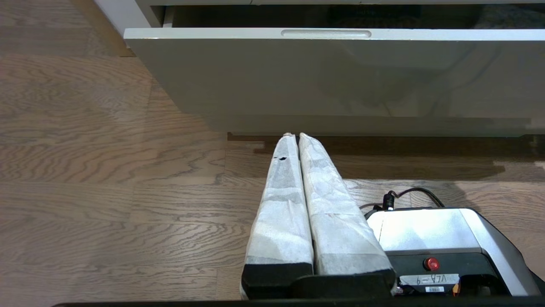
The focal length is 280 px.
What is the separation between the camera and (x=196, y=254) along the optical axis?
2.854 feet

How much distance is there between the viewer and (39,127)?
1023mm

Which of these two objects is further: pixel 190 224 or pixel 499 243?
pixel 190 224

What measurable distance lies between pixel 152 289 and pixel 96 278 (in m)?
0.183

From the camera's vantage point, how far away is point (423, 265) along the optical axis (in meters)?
0.612

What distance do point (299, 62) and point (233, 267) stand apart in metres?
0.637

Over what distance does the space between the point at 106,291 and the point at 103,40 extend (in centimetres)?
93.6

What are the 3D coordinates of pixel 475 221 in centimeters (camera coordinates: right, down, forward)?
(46.6, 14.8, 63.3)

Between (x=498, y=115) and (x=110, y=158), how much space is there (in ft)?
3.848

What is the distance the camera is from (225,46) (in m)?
0.473

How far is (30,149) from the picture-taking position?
1.001 m

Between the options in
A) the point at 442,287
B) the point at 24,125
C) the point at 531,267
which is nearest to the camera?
the point at 442,287

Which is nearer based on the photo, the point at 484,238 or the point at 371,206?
the point at 484,238

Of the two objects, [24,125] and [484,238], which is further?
[24,125]

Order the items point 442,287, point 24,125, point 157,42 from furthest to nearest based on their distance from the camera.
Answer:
1. point 24,125
2. point 442,287
3. point 157,42

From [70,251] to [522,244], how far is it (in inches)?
55.42

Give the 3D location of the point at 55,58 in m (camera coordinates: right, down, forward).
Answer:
(-0.853, -0.389, 1.108)

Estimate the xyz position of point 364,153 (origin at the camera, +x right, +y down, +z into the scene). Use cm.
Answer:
(31.6, -1.1, 94.5)

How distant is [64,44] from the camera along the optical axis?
3.697ft

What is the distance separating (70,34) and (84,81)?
9.52 inches

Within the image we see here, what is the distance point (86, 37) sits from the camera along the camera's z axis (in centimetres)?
113.1

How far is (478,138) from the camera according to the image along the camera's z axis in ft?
3.104

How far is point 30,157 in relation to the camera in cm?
99.2
